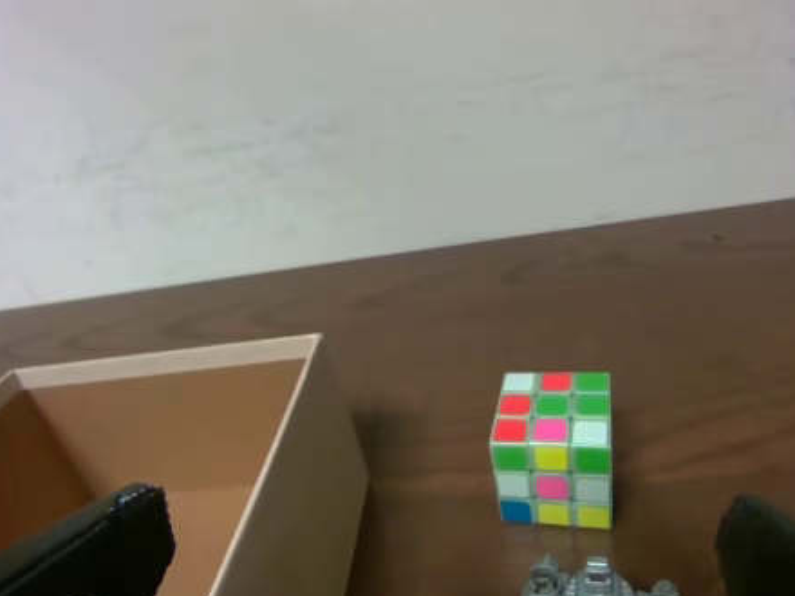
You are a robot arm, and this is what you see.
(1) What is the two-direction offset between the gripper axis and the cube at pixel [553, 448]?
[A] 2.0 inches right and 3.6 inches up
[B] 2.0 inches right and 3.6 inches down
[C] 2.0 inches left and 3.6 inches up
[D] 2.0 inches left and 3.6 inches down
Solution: [B]
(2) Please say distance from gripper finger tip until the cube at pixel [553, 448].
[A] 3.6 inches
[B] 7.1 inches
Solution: [B]
